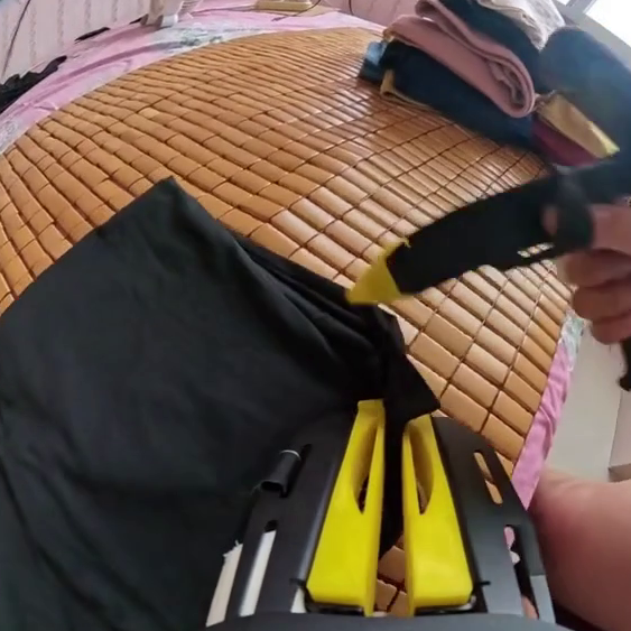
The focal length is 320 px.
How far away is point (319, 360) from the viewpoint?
0.756 ft

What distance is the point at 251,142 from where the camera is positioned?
1.254 feet

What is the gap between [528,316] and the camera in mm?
290

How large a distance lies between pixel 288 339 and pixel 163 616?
211mm

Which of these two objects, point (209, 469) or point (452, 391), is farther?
point (452, 391)

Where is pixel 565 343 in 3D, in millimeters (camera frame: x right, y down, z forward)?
(285, 17, 290)

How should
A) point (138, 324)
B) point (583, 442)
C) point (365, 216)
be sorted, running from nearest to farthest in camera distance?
1. point (138, 324)
2. point (365, 216)
3. point (583, 442)

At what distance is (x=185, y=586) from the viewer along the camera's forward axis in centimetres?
14.3

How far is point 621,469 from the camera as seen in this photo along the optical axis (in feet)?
2.509

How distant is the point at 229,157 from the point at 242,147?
0.087 feet

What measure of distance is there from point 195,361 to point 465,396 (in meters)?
0.212

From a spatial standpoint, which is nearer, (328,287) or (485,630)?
(485,630)

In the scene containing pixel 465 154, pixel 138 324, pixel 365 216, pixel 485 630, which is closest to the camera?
pixel 485 630

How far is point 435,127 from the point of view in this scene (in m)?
0.476

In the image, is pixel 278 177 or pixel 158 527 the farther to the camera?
pixel 278 177

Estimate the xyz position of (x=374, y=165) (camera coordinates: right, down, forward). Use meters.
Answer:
(0.063, -0.190, 0.380)

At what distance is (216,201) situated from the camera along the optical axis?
12.64 inches

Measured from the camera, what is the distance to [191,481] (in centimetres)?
17.9

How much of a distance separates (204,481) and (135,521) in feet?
0.186

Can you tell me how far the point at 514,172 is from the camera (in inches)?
18.06

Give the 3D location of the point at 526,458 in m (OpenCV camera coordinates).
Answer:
(0.183, 0.120, 0.213)

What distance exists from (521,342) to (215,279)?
0.950 ft

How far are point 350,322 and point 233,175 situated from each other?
225 millimetres
